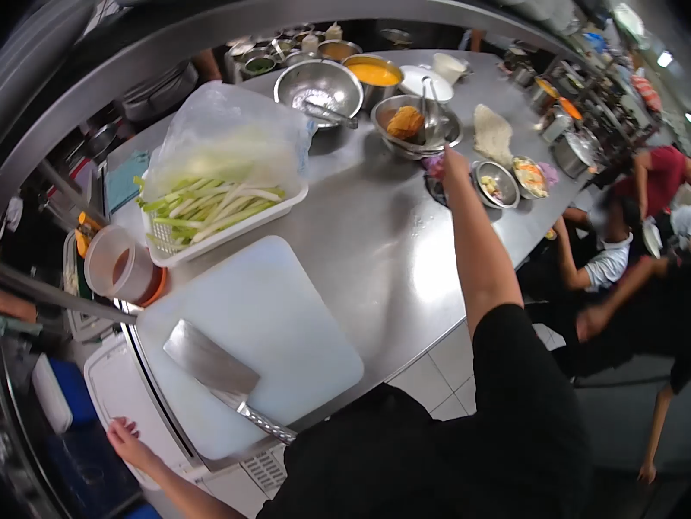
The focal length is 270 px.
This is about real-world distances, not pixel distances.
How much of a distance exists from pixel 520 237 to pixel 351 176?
547 mm

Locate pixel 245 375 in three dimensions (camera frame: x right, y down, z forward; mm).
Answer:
(-186, 215, 437)

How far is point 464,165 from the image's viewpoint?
475mm

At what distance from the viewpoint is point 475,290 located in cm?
36.1

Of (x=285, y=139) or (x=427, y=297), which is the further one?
(x=427, y=297)

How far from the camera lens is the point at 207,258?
22.19 inches

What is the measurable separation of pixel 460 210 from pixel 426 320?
0.278m

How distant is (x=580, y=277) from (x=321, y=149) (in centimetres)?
139.4

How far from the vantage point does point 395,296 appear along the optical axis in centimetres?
60.0

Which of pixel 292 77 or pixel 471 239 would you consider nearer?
pixel 471 239

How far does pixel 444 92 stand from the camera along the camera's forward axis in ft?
2.590

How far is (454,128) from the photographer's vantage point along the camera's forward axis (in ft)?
2.065

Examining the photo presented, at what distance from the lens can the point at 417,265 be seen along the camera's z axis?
62.7 centimetres

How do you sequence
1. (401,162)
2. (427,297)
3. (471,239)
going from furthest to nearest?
1. (401,162)
2. (427,297)
3. (471,239)

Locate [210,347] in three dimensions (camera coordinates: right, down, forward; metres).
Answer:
(-0.267, 0.173, 0.455)

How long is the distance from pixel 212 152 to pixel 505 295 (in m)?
0.582

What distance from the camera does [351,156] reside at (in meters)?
0.715

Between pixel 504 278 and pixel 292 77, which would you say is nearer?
pixel 504 278

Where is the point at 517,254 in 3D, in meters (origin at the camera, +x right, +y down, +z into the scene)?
(0.510, -0.017, 0.670)

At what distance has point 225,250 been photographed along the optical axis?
56.8 cm

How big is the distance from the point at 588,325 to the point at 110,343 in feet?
5.169

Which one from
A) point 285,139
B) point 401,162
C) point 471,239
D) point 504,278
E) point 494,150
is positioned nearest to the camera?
point 504,278

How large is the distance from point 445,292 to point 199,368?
57.7 cm
